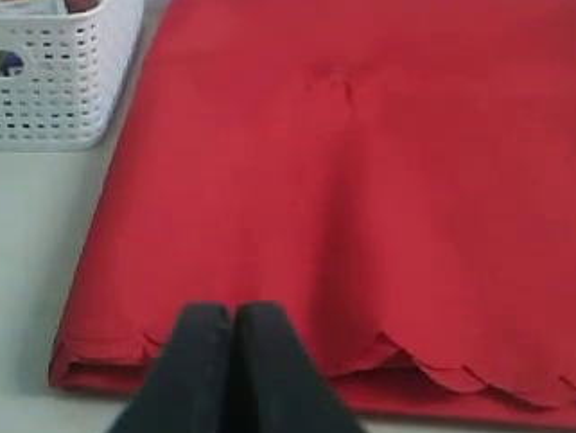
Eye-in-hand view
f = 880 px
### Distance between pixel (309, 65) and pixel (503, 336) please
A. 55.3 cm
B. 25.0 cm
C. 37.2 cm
B

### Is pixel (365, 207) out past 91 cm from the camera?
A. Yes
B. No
B

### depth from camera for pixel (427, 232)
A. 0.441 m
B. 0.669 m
A

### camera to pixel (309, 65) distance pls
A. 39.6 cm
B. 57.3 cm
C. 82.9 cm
B

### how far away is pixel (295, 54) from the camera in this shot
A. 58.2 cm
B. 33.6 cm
A

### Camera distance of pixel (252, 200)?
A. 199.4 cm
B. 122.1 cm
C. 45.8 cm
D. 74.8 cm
C

